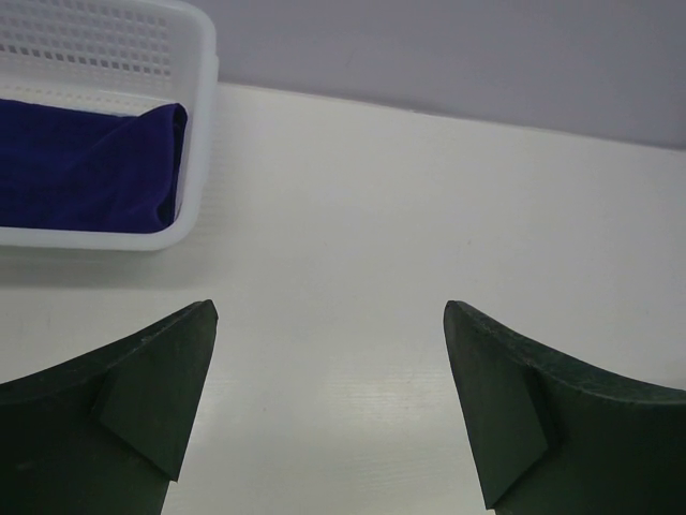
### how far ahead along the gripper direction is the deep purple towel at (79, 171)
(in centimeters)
Approx. 21 centimeters

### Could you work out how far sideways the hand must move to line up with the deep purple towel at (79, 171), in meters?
Left 0.23 meters

